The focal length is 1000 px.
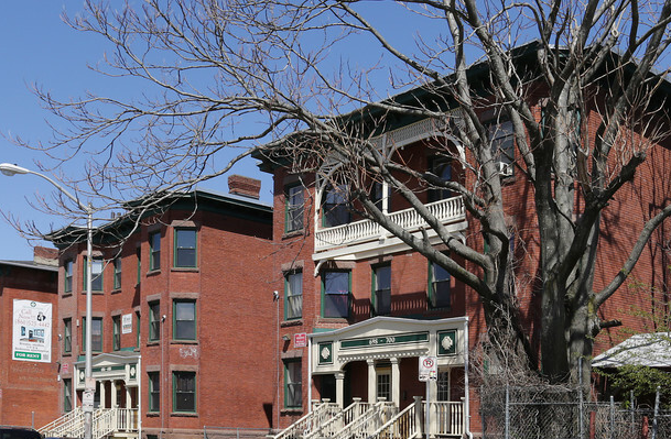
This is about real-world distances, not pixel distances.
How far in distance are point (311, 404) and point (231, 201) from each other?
12.7m

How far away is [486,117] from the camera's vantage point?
88.6 ft

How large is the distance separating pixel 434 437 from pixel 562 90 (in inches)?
433

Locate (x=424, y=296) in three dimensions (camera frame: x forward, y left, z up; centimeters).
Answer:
(2989, -268, -232)

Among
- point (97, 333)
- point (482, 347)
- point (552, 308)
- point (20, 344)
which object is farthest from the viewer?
point (97, 333)

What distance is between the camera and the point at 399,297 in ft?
100

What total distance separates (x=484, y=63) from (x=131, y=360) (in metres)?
24.5

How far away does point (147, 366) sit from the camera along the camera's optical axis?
43.2 m

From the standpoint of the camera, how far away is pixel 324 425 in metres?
28.0

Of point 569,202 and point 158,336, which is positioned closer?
point 569,202

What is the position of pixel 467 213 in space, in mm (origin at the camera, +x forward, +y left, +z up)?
(27145, -3610, 150)

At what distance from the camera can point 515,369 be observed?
2275cm

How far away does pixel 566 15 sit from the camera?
20.2 m

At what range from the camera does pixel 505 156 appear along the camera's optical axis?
25.2 metres

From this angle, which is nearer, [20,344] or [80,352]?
[20,344]

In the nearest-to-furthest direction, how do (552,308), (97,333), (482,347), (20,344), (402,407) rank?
(552,308) → (482,347) → (402,407) → (20,344) → (97,333)

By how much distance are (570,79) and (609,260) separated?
346 inches

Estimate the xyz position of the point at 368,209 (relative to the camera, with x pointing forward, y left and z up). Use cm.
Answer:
(2078, -69, 20)

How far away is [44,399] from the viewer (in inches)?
2228

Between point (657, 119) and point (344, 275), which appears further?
point (344, 275)

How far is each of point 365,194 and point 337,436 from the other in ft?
29.6

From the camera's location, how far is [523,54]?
84.4ft

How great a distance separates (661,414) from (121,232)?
32.4m
